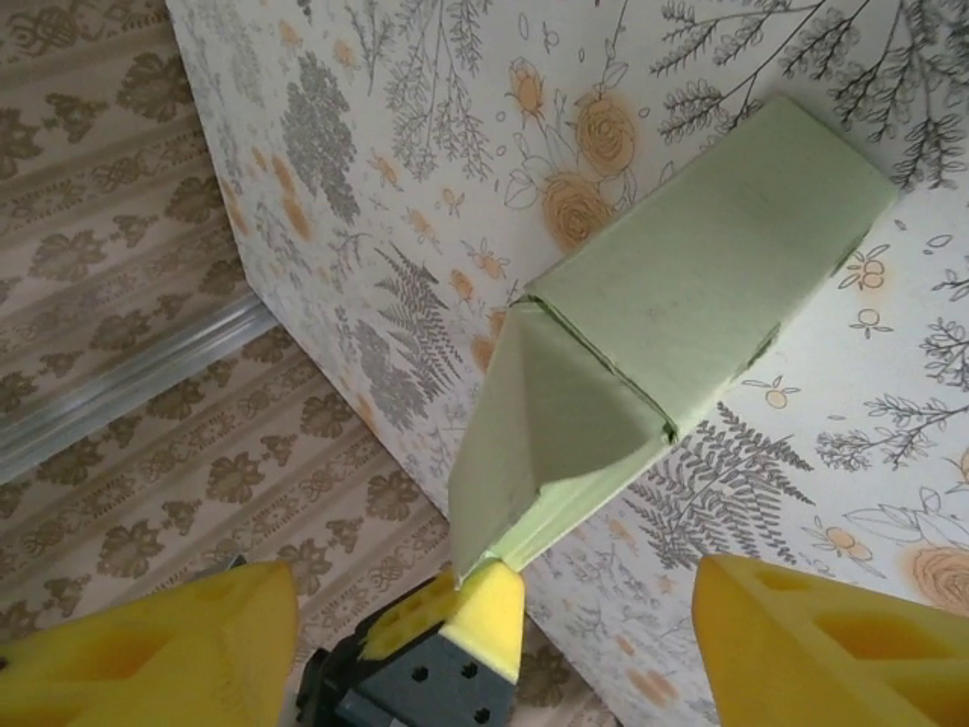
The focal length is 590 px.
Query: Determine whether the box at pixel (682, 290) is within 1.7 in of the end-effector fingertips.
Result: no
